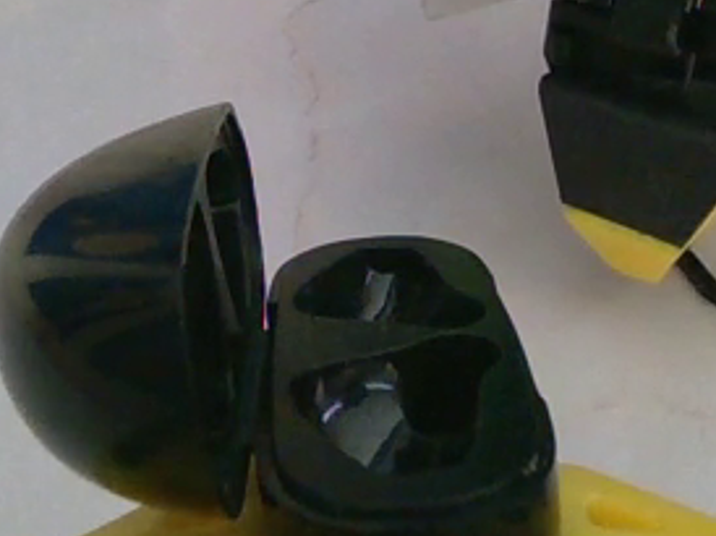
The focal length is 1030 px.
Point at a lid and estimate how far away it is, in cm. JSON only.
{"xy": [126, 275], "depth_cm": 6.7}
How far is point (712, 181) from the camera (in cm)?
25.9
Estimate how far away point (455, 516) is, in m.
0.064
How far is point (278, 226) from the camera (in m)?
0.337
